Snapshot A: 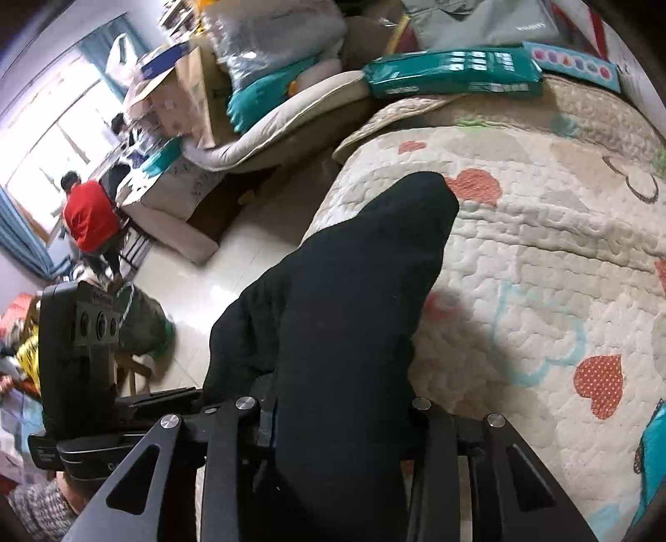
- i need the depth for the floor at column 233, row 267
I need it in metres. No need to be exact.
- About 0.98 meters.
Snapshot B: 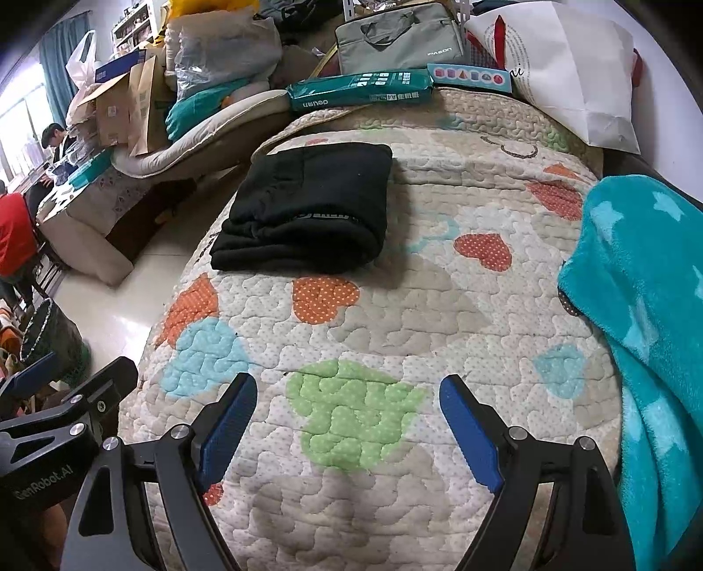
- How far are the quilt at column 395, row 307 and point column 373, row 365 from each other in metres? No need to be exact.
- ~0.06 meters
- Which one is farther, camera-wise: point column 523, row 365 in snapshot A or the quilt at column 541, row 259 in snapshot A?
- Probably the quilt at column 541, row 259 in snapshot A.
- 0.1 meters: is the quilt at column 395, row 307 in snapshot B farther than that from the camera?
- Yes
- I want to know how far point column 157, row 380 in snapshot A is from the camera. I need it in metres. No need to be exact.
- 0.81 meters, roughly.
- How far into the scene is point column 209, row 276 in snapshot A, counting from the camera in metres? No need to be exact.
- Point column 209, row 276 in snapshot A sits about 1.02 meters away.
